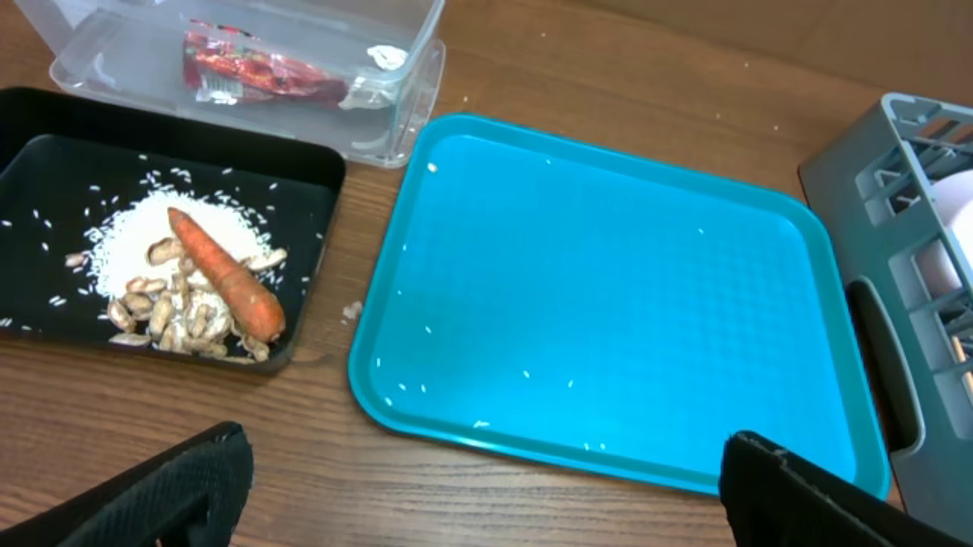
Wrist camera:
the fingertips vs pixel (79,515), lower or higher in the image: higher
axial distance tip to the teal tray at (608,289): 30.2 centimeters
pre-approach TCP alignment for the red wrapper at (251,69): left by 20.4 centimeters and up by 4.6 centimeters
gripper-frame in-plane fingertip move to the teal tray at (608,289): right by 10.2 centimeters and down by 12.4 centimeters
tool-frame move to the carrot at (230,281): left by 17.4 centimeters, down by 7.8 centimeters and forward by 22.6 centimeters
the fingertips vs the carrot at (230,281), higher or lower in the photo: lower
